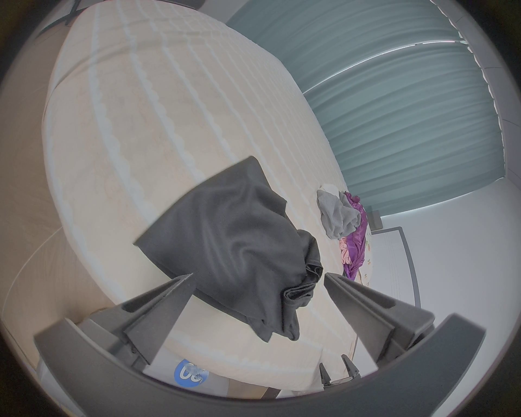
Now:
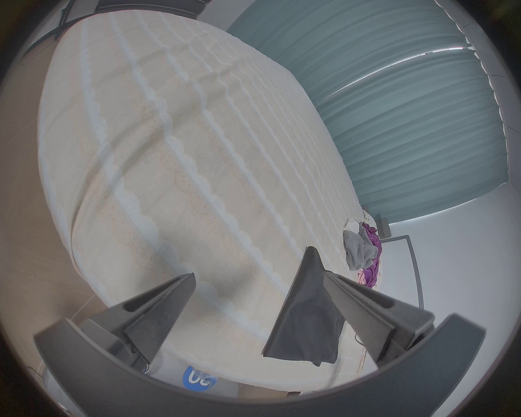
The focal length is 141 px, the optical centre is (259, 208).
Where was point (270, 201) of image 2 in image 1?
[202, 100]
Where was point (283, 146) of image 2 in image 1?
[238, 83]
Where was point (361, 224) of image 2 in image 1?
[343, 192]
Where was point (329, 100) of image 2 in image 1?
[319, 88]
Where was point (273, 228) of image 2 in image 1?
[197, 116]
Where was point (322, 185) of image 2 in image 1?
[287, 133]
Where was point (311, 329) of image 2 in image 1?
[237, 257]
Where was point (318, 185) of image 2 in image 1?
[281, 129]
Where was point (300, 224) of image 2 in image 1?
[240, 135]
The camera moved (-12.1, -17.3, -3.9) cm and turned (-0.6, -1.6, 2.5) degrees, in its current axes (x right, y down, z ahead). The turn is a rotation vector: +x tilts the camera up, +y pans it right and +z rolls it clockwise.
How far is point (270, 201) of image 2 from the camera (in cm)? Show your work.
Match in image 1: (202, 100)
Lens distortion: too large to triangulate
Estimated depth ≈ 23.7 cm
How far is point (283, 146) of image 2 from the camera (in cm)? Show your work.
Match in image 1: (238, 83)
Lens distortion: too large to triangulate
Estimated depth ≈ 32.6 cm
